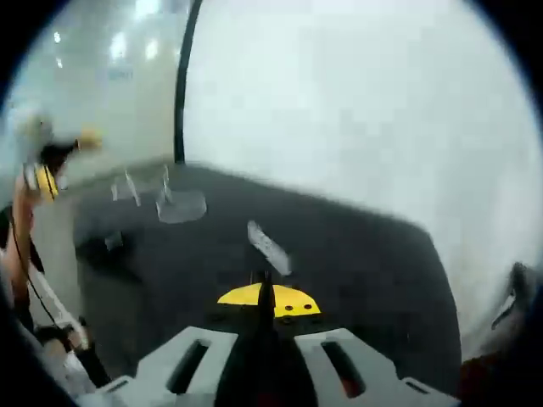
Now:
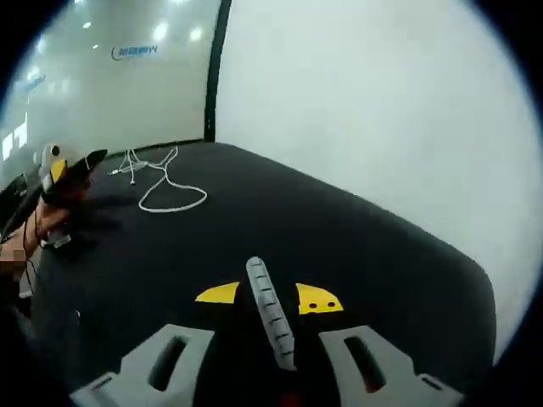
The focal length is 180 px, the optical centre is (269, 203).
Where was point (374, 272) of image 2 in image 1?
[319, 226]
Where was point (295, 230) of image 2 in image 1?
[267, 213]
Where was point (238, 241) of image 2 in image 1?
[236, 222]
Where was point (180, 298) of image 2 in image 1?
[217, 251]
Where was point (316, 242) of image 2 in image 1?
[281, 217]
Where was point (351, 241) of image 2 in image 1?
[302, 214]
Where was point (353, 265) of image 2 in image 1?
[305, 224]
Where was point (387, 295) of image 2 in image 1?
[329, 235]
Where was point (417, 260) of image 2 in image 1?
[350, 219]
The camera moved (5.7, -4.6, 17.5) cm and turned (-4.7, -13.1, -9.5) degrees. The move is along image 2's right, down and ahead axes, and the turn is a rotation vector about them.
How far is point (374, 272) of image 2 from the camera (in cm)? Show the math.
Same point in image 1: (319, 226)
Lens distortion: too large to triangulate
Depth by eye ≈ 20.0 cm
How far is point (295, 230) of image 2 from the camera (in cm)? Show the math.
Same point in image 1: (267, 213)
Lens distortion: small
Without the rotation = (267, 213) rotated by (4.7, 13.1, 9.5) degrees = (308, 201)
Shift in y = 201 - 230 = -29 px
Pixels from centre = 201 - 203 = -2 px
Depth = (focal length * move down - pixels from centre * move ahead) / shift = (180 * (-4.6) - (-2) * 17.5) / (-29) = (-828 - (-35)) / (-29) = -793 / (-29) = 27.3 cm
